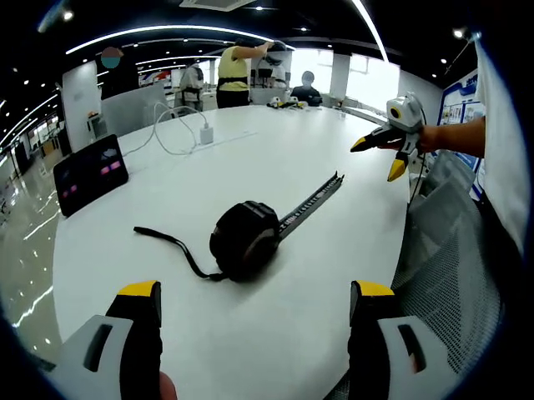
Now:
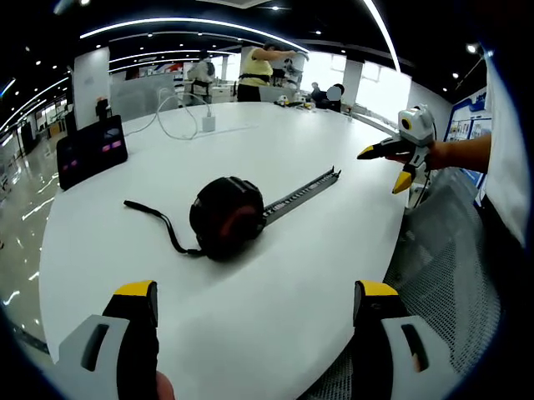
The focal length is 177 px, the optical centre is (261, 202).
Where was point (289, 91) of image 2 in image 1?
[279, 91]
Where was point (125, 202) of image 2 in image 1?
[135, 229]
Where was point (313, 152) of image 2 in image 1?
[313, 156]
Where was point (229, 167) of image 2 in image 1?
[232, 181]
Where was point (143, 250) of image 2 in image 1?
[162, 278]
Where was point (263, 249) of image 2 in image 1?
[281, 265]
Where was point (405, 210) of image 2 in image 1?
[407, 206]
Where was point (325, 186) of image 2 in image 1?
[331, 192]
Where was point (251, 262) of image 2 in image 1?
[271, 278]
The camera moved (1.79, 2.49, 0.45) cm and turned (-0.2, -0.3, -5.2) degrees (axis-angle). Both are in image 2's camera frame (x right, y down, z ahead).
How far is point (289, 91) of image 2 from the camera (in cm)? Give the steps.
Same point in image 1: (279, 91)
Lens distortion: too large to triangulate
Estimated depth ≈ 139.0 cm
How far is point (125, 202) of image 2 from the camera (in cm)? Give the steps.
Same point in image 1: (135, 229)
Lens distortion: too large to triangulate
Estimated depth ≈ 24.0 cm
